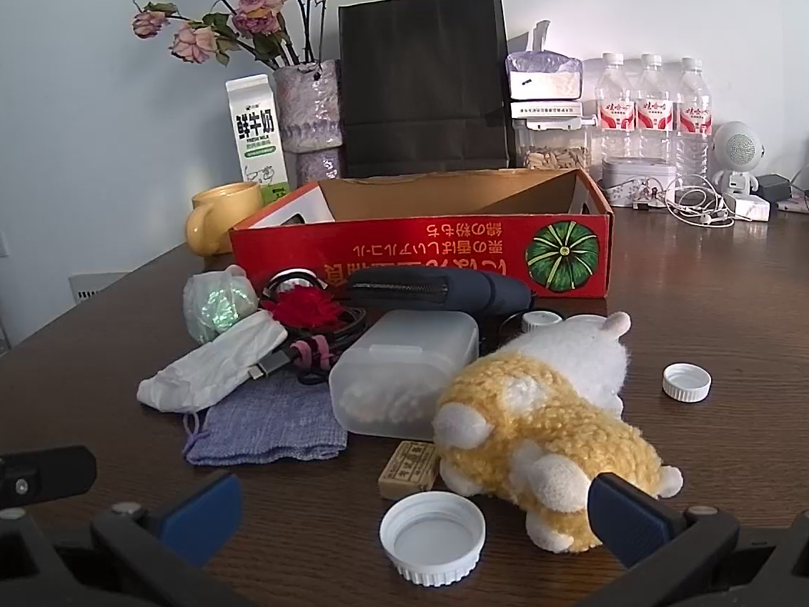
The white lid at (433,533) — how wide is it in reality? Answer in inches.
Answer: About 1.6 in across.
How far is the plush toy at (528,423) away from the white lid at (433,533)? Answer in inches.
Answer: approx 2.3 in
Between the red box at (536,226) and the plush toy at (528,423), which is further from where the shot was taken?
Answer: The red box is the more distant one.
